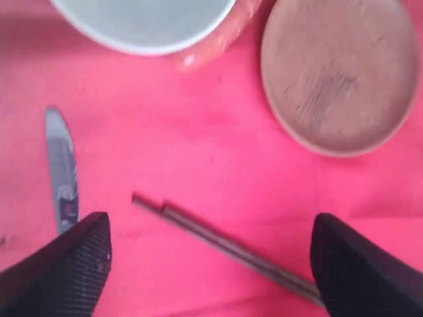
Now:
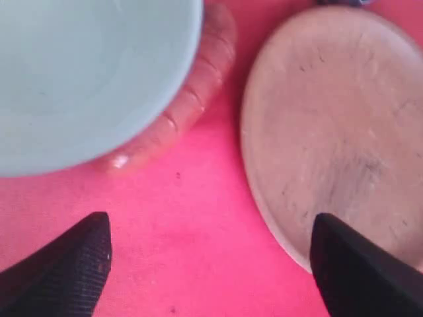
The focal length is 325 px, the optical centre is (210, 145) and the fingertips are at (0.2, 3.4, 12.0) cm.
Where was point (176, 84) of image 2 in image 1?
[226, 11]
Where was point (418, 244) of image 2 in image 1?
[375, 133]
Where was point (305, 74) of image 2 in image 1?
[310, 13]
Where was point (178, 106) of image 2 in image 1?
[226, 26]
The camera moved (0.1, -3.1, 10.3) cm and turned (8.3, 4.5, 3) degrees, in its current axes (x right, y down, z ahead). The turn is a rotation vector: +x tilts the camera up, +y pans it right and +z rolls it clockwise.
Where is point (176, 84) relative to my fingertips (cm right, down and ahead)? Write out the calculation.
Same point in image 1: (226, 11)
Lens distortion: small, but the shift is too small to rely on once the turn is undone
Depth ~ 11.2 cm
Right of the camera = (x - centre x) * depth / focal length = (176 - 210) * 11.2 / 325 = -1.2 cm
Down from the camera = (y - centre y) * depth / focal length = (84 - 145) * 11.2 / 325 = -2.1 cm
Offset = (right, down, depth) - fingertips = (-1.2, -2.1, 11.2) - (0.2, 3.4, 12.0) = (-1.4, -5.5, -0.8) cm
Between the fingers? no
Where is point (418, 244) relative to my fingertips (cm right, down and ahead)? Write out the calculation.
Same point in image 1: (375, 133)
Lens distortion: small
With the camera's turn undone = (375, 133) rotated by (-8.3, -4.5, -3) degrees = (345, 172)
Parallax in x = 345 - 418 = -73 px
Pixels from centre = 345 - 210 = 135 px
Depth = (focal length * move right - pixels from centre * move ahead) / parallax = (325 * 0.1 - 135 * 10.3) / (-73) = (32.5 - 1390.5) / (-73) = -1358 / (-73) = 18.6 cm
Right of the camera = (x - centre x) * depth / focal length = (418 - 210) * 18.6 / 325 = 11.9 cm
Down from the camera = (y - centre y) * depth / focal length = (244 - 145) * 18.6 / 325 = 5.7 cm
Offset = (right, down, depth) - fingertips = (11.9, 5.7, 18.6) - (0.2, 3.4, 12.0) = (11.7, 2.3, 6.6) cm
Between the fingers? no
